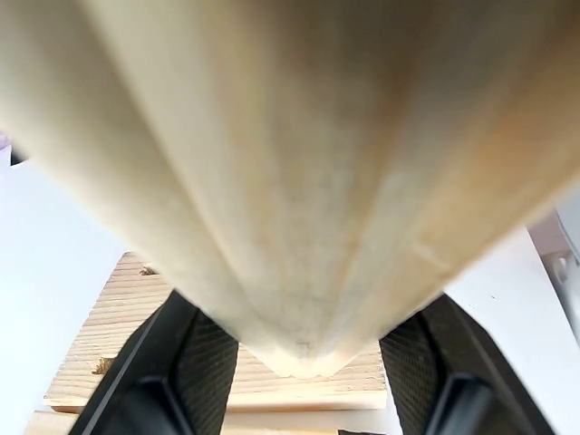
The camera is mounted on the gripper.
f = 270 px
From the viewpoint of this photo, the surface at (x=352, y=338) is 7.4 cm away.
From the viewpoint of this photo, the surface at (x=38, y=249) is 30.0 cm away.
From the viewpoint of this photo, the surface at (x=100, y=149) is 6.4 cm away.
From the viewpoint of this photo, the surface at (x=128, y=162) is 6.0 cm away.
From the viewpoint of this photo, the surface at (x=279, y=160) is 5.2 cm away.
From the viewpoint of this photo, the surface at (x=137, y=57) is 5.3 cm away.
